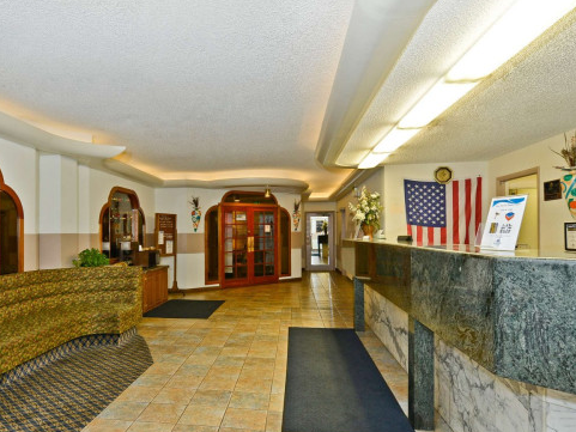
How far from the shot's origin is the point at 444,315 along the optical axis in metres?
2.54

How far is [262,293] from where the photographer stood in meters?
9.26

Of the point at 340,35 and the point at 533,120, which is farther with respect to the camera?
the point at 533,120

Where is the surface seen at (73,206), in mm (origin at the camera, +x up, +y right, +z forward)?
(150, -3318, 5382)

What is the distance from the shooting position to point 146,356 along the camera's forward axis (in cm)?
438

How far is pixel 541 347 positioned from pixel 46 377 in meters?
4.10

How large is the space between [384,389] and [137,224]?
6.32m

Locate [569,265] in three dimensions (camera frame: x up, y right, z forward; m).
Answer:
(-0.21, 1.11, 1.75)

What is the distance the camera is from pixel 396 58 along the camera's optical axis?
9.13 feet

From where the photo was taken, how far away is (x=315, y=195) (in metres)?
13.3

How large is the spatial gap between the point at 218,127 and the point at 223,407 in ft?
11.5

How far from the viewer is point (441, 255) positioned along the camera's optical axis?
8.67 feet

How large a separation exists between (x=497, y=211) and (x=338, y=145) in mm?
2660

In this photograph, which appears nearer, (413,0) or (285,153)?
(413,0)

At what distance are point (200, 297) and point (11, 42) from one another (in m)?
6.86

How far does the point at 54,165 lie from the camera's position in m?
5.08

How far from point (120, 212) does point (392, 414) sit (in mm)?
6280

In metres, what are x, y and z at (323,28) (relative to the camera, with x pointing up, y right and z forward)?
(1.30, 0.21, 2.82)

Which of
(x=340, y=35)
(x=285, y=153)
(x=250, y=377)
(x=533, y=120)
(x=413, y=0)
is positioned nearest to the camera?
(x=413, y=0)

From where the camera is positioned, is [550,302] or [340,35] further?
[340,35]

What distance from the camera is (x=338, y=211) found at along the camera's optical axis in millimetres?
14155

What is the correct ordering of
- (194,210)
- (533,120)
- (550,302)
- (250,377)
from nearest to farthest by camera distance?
(550,302) < (250,377) < (533,120) < (194,210)

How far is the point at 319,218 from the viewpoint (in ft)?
58.3
